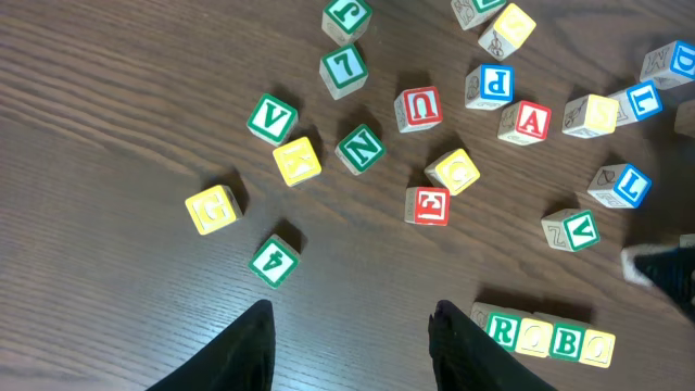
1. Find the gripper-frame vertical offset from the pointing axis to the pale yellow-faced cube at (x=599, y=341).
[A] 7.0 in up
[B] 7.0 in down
[B] 7.0 in down
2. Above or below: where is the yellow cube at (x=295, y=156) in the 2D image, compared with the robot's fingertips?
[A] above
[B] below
[A] above
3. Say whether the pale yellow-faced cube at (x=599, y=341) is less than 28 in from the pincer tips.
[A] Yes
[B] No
[A] Yes
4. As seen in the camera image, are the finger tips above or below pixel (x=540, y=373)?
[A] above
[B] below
[A] above
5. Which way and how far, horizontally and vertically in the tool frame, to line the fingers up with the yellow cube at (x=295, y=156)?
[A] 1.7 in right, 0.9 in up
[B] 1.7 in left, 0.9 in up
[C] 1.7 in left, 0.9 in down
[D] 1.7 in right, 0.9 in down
[C] 1.7 in left, 0.9 in down
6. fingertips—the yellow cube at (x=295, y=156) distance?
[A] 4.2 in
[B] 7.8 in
[B] 7.8 in
